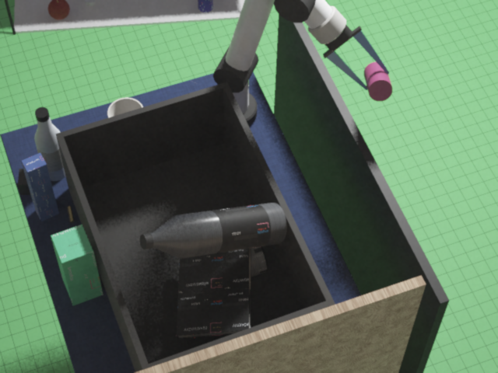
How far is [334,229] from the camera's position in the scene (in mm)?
2813

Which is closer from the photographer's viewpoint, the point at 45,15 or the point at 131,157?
the point at 131,157

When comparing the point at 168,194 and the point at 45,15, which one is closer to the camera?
the point at 168,194

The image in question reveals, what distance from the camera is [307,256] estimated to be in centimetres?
225.3

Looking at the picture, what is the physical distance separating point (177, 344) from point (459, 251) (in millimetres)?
1316

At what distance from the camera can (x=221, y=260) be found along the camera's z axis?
7.833 ft

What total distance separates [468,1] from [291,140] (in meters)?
1.33

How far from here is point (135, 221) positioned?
2546mm

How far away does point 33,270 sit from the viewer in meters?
3.36

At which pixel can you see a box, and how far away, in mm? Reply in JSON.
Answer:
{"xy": [77, 264], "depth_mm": 2297}

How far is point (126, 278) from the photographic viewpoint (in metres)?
2.47

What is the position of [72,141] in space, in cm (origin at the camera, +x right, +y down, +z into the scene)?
(-38.7, -10.0, 243.3)

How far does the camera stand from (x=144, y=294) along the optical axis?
8.022ft

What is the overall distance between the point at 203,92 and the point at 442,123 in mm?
1411

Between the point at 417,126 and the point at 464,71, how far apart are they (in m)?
0.29

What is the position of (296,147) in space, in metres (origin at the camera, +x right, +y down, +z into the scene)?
(0.125, -0.104, 2.932)

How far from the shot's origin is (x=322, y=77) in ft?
8.28

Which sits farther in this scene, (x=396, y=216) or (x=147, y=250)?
(x=147, y=250)
